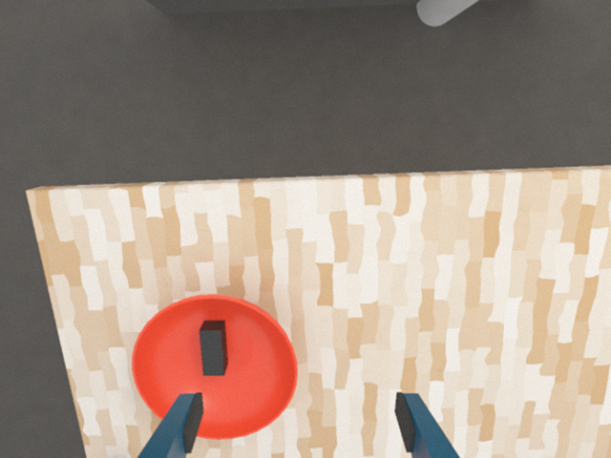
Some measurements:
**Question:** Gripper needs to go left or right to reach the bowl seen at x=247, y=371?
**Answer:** left

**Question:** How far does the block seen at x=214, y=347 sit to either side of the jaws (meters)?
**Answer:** left: 0.099

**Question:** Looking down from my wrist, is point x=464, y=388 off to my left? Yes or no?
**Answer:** No.

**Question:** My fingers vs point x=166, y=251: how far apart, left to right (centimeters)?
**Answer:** left: 15.3

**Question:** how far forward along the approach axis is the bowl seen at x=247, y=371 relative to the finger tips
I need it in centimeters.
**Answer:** 30.1

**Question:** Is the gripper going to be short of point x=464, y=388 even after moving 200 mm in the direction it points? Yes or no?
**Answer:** Yes.

